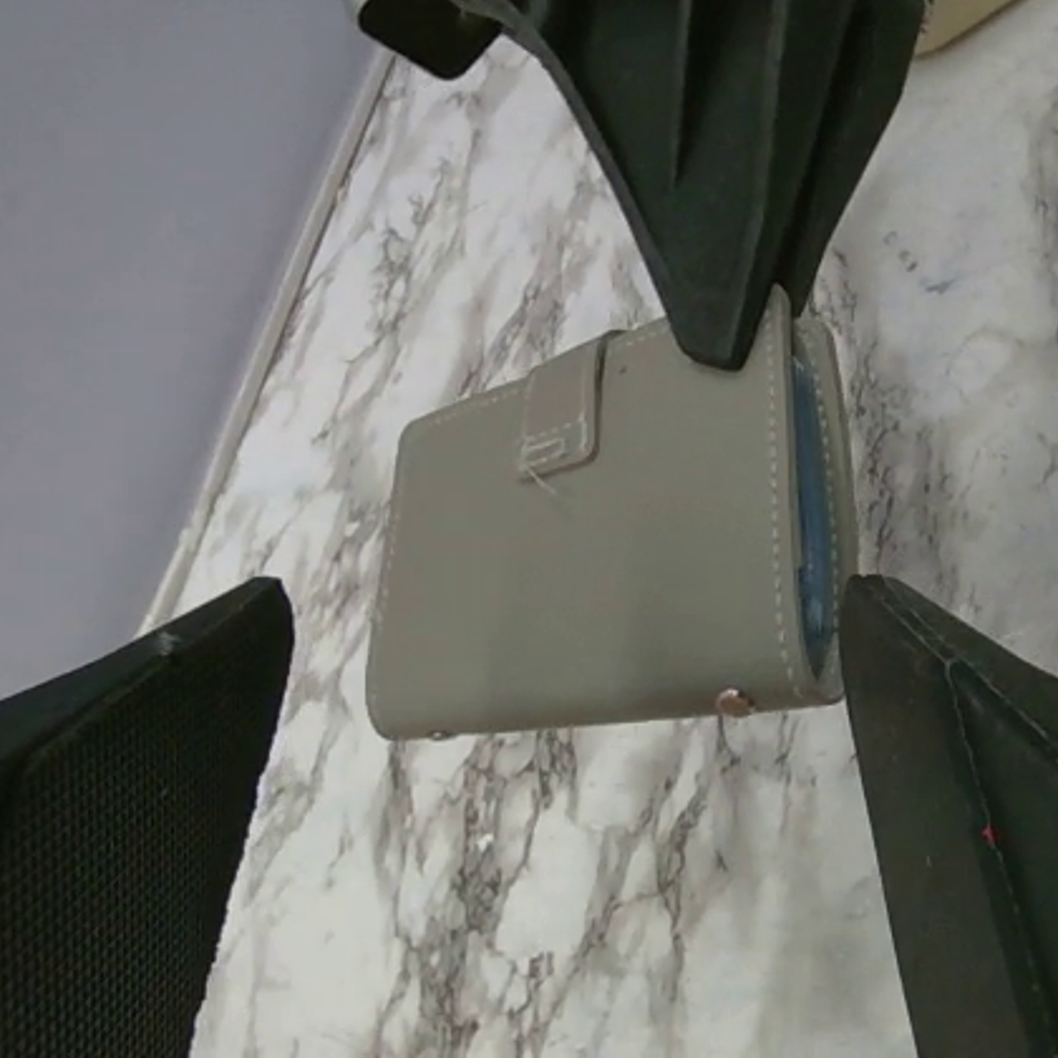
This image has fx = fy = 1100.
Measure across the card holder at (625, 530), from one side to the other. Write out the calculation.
Actual size: about 7.7 cm
Edges: (591, 342), (619, 721)
Size in the image = sqrt((619 - 591)^2 + (721 - 342)^2) = 380 px
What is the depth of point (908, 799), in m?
0.12
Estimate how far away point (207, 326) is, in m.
0.72
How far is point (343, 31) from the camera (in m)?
0.80
